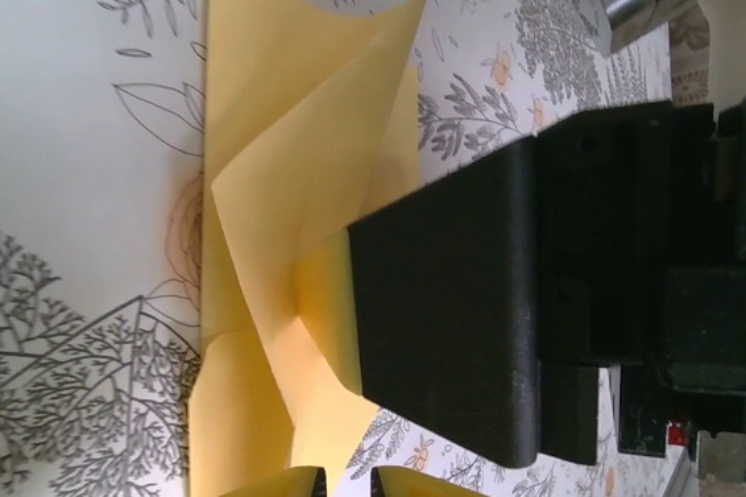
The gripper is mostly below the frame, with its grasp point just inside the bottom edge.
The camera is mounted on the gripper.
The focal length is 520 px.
Does the paper seen at [295, 181] lie closer than 5 cm to the tips of the claw? -> no
